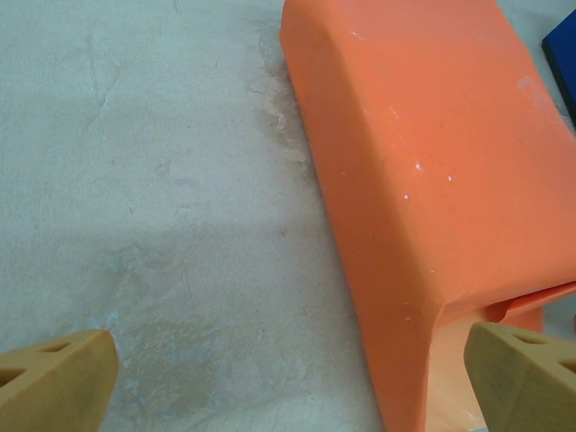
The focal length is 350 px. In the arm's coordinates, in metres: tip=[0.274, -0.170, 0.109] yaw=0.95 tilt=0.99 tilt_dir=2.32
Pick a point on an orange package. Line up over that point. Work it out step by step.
Orange package: pixel (443, 144)
Spot straight below the gripper: (231, 370)
Gap right in the picture ≈ 0.088 m
Gap up in the picture ≈ 0.102 m
Picture right, in the arm's axes = (cos(yaw), sin(yaw)) = (cos(0.95), sin(0.95)) = (0.582, 0.813)
Picture up, in the arm's axes = (-sin(yaw), cos(yaw)) = (-0.813, 0.582)
Move = gap right · picture right + gap up · picture up = 0.088 · (0.582, 0.813) + 0.102 · (-0.813, 0.582) = (-0.032, 0.131) m
Target = tip + move = (0.274, -0.170) + (-0.032, 0.131) = (0.242, -0.039) m
Length of the move = √((-0.032)² + 0.131²) = 0.135 m
Lined up before the move (within 0.02 m)? 0.135 ≥ 0.02, so no
